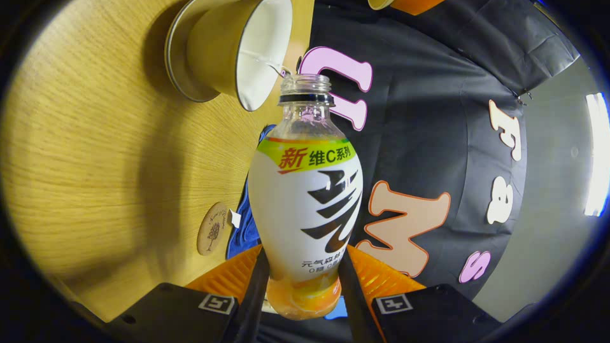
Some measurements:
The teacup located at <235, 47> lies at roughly 2.7 inches from the camera.
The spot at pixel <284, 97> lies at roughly 3.6 inches from the camera.
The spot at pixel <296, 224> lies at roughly 3.4 inches from the camera.
